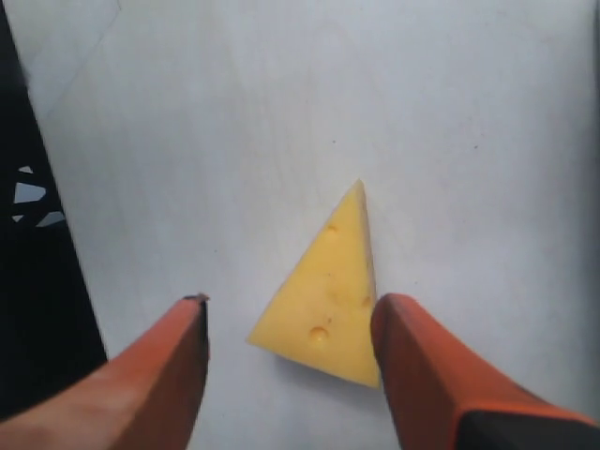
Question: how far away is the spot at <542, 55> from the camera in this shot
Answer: It's 164 mm away.

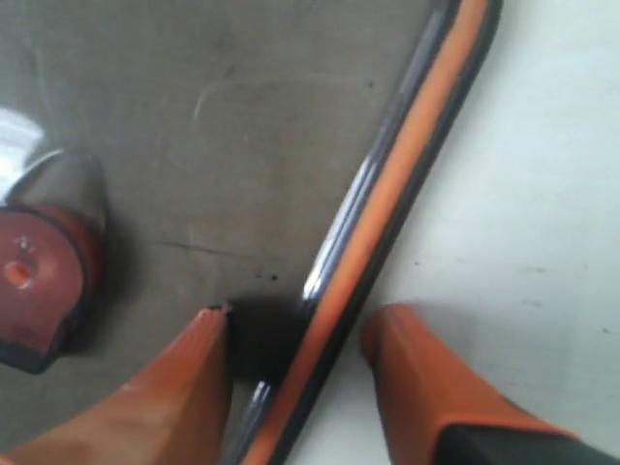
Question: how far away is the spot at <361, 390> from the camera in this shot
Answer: It's 126 mm away.

